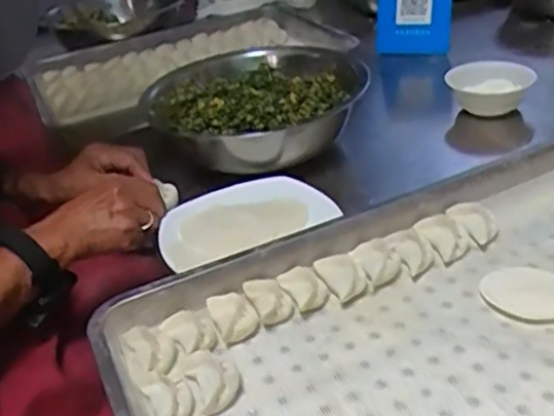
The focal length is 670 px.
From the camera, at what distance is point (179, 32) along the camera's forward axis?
133.7 cm

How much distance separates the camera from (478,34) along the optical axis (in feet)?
4.347

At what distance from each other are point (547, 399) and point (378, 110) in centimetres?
74.1

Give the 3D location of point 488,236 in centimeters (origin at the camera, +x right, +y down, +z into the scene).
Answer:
(20.1, 2.7, 63.2)

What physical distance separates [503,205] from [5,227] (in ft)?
1.664

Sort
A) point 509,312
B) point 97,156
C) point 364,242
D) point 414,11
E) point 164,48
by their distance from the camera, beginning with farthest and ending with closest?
point 164,48 → point 414,11 → point 97,156 → point 364,242 → point 509,312

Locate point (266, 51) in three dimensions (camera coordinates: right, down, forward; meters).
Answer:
(-0.014, -0.209, 0.892)

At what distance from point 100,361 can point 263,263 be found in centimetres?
17.5

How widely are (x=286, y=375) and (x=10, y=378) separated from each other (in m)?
0.282

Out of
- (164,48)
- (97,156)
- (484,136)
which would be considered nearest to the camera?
(97,156)

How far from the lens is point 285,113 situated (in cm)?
81.1

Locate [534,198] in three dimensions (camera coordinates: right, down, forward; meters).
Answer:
(0.268, -0.010, 0.690)

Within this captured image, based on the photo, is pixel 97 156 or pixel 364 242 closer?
pixel 364 242

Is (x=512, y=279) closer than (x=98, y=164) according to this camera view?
Yes

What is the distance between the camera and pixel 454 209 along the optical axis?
25.95 inches

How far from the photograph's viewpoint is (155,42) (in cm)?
130.5

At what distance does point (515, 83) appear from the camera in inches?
35.59

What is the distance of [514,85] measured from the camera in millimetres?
903

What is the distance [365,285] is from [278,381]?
0.403 feet

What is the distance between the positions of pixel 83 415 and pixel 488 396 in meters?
0.403

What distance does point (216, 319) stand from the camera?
587mm

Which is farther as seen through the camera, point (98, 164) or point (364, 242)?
point (98, 164)

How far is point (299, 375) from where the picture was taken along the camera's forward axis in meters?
0.531
